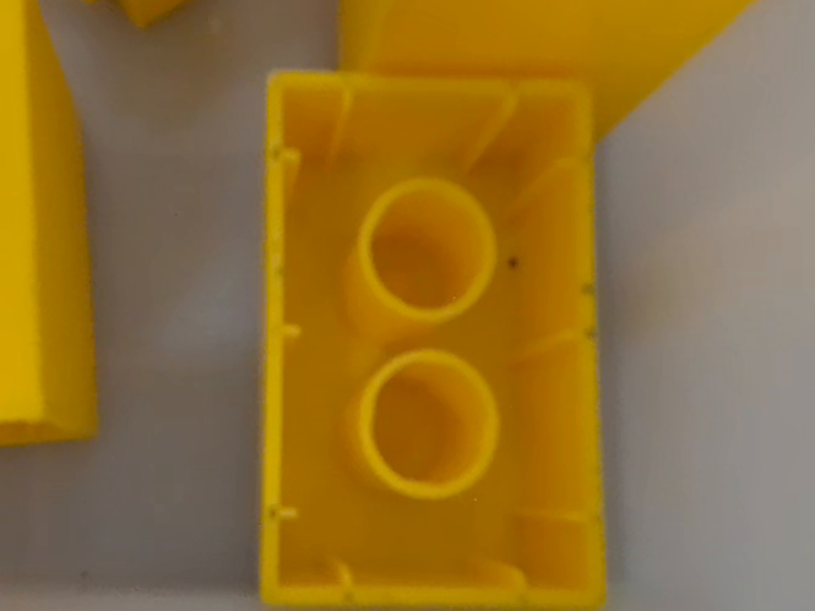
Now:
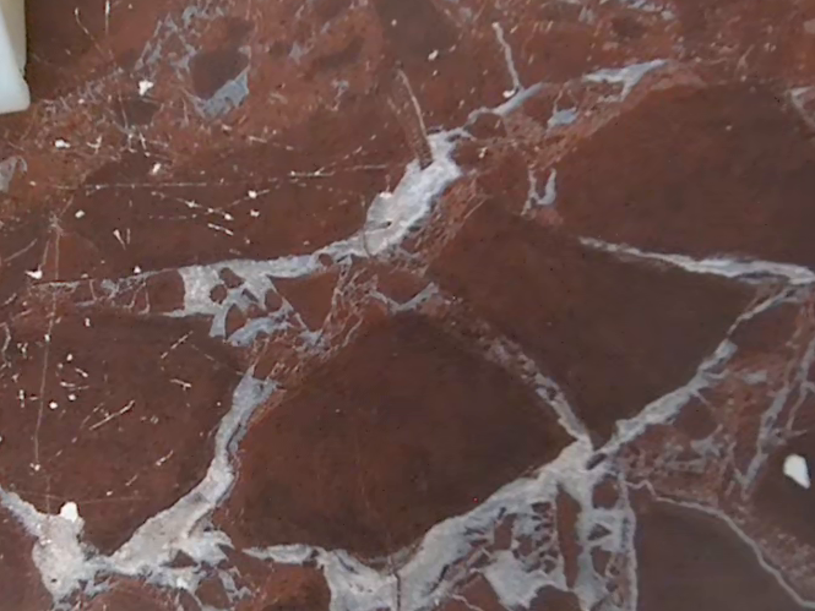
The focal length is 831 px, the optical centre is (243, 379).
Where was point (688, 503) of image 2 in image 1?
out of view
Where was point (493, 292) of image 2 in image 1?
out of view
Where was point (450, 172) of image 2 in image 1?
out of view
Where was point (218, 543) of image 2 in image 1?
out of view
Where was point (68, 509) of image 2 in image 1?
out of view
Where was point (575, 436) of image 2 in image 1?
out of view
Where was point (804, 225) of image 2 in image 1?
out of view
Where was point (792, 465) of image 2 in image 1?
out of view
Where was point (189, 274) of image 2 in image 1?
out of view
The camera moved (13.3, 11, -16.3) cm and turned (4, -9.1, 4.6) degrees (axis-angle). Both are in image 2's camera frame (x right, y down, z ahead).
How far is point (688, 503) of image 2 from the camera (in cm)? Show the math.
Match in image 1: out of view, so can't triangulate
Depth ≈ 20.5 cm
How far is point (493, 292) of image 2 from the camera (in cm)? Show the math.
Match in image 1: out of view, so can't triangulate
Depth ≈ 22.1 cm
